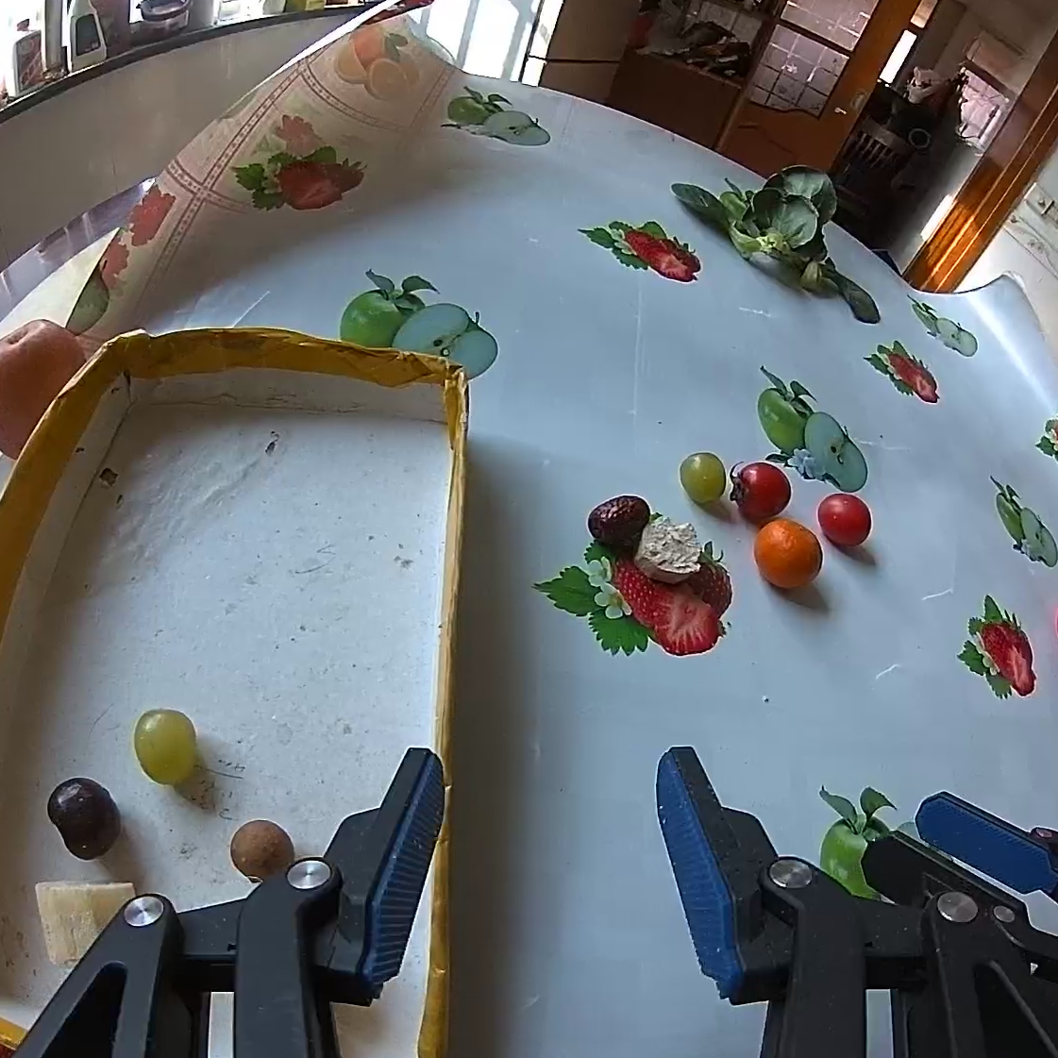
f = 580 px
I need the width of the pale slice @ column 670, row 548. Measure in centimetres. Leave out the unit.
3.0
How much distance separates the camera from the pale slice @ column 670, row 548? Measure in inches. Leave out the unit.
10.1
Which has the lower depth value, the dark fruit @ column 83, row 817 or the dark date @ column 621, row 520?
dark fruit
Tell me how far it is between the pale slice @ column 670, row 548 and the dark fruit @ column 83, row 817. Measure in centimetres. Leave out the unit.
25.9
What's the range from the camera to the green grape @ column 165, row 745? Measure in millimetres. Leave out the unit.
159
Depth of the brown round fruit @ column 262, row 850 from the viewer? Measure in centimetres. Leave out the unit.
15.2
